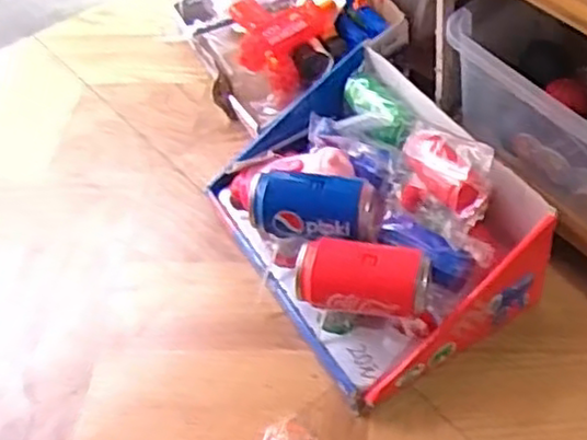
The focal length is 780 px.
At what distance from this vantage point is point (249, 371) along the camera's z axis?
805 millimetres

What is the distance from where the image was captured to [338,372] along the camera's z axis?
0.771 metres

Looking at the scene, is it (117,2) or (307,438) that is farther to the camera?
(117,2)

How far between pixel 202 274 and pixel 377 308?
25.6 cm

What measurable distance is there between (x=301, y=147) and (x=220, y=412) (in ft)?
1.032

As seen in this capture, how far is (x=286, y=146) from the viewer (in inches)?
35.34

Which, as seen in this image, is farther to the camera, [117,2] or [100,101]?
[117,2]

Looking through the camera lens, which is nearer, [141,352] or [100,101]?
[141,352]

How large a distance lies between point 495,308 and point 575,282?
0.134m

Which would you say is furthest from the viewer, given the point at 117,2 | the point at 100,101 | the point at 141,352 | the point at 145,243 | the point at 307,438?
the point at 117,2

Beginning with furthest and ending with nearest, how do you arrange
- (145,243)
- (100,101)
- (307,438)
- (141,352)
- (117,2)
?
(117,2) > (100,101) > (145,243) > (141,352) > (307,438)

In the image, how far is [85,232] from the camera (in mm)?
946

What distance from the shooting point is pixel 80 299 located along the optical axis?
901mm

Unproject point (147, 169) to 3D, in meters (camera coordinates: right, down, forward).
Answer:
(-0.175, -0.062, 0.964)

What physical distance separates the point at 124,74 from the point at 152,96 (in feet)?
0.168

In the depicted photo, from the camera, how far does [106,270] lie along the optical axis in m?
0.925

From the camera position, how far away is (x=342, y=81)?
90.5cm

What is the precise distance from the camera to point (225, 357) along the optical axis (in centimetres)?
81.8

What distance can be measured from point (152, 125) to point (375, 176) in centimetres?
34.3

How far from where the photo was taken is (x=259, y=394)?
78.6cm

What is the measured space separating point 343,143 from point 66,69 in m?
0.435

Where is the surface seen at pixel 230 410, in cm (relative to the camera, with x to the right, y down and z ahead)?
(-6.2, 19.0, 78.0)

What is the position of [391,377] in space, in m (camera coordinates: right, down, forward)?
(0.092, 0.148, 0.724)
